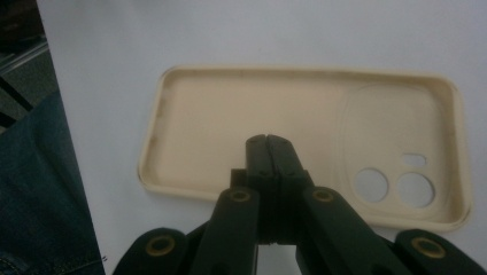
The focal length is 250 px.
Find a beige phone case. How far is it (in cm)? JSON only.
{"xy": [299, 138], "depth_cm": 14.3}
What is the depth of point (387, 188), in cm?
12.8
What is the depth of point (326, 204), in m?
0.066
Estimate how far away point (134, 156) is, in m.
0.158
